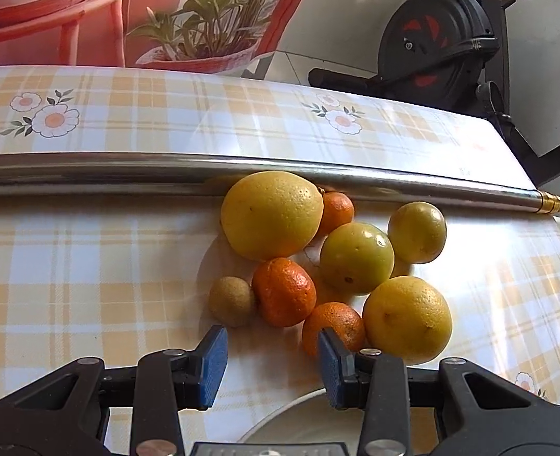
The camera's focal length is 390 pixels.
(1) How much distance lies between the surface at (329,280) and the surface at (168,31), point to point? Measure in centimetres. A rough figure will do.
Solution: 62 cm
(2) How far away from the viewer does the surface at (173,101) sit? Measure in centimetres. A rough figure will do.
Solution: 31 cm
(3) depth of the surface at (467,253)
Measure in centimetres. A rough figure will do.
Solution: 33 cm
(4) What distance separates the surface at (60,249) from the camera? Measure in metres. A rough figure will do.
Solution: 0.20 m
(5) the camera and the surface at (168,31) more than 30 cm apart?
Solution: Yes
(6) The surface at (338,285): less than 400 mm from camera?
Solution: Yes
